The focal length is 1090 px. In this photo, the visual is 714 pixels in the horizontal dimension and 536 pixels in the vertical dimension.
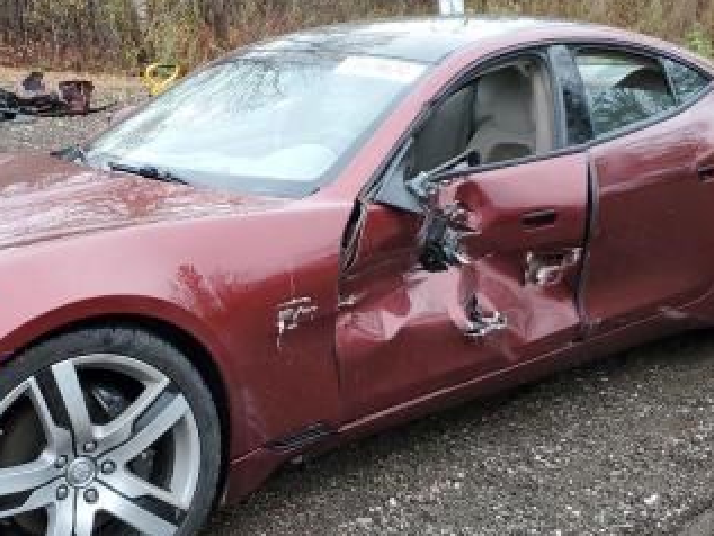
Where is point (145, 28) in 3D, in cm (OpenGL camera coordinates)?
(-321, 363, -1638)

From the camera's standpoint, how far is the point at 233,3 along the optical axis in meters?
18.4

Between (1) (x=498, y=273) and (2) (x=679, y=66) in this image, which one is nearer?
(1) (x=498, y=273)

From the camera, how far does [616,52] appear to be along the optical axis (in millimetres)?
4024

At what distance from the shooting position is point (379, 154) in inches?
124

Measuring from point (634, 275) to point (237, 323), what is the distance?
5.57 feet

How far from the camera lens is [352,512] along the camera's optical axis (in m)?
3.14

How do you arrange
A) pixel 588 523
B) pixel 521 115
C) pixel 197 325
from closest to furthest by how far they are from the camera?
pixel 197 325, pixel 588 523, pixel 521 115

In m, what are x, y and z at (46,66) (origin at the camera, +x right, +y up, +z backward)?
(-5.06, 3.28, -17.47)

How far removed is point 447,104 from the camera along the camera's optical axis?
11.3ft

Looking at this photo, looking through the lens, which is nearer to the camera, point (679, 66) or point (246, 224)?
point (246, 224)

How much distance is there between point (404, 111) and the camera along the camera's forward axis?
329 centimetres

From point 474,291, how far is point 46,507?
1.48 metres

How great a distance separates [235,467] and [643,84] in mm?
2198

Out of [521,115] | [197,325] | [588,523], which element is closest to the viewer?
[197,325]

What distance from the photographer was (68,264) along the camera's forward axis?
2.51m

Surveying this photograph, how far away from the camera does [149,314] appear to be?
258 cm

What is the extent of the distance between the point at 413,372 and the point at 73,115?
8767mm

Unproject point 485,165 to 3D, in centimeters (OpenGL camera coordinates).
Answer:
(39, 32, -343)

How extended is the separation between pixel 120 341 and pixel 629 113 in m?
2.19

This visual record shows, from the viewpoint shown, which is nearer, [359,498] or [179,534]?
[179,534]

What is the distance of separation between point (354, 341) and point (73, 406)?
0.86 metres

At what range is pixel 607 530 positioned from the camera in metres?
3.10
